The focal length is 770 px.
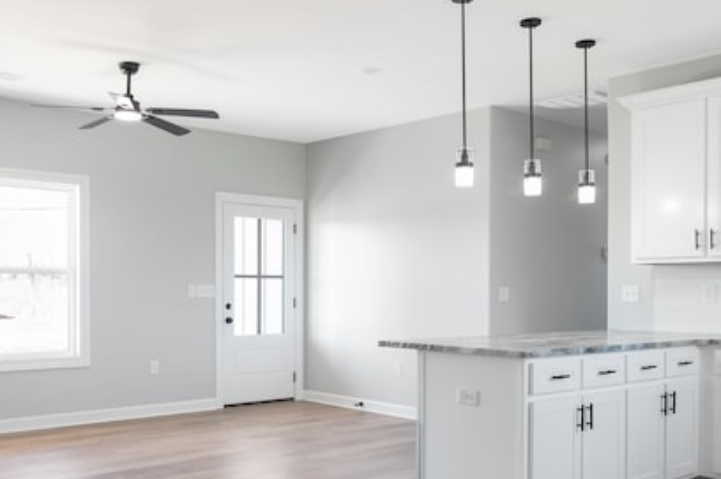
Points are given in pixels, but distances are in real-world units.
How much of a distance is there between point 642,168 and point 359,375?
340 centimetres

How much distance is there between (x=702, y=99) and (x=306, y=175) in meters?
4.17

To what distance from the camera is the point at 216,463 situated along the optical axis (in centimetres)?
490

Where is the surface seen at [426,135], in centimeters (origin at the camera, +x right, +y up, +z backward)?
(58, 92, -706)

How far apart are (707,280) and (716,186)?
650 mm

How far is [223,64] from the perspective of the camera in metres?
5.29

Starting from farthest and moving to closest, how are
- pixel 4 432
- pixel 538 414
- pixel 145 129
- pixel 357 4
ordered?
pixel 145 129 → pixel 4 432 → pixel 357 4 → pixel 538 414

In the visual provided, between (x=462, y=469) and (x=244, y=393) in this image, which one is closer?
(x=462, y=469)

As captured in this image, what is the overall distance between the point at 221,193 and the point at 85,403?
2.38 metres

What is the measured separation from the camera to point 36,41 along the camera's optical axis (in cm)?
467

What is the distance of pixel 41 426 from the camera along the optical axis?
6.04 metres

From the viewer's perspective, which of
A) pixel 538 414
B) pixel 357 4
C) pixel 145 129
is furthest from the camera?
pixel 145 129

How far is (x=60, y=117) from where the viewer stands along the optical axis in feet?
20.9

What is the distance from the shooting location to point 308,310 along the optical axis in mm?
8063

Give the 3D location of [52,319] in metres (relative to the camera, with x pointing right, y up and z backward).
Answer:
(-2.63, -0.67, -6.33)

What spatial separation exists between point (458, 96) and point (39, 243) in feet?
12.0

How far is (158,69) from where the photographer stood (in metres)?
5.35

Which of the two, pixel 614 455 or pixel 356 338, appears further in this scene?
pixel 356 338

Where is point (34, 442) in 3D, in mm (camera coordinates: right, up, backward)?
(-2435, -1516, -5480)

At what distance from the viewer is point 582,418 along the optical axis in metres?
3.75

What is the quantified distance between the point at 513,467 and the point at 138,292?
4.30 m

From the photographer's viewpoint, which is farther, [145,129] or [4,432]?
[145,129]

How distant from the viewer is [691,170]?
16.4 feet
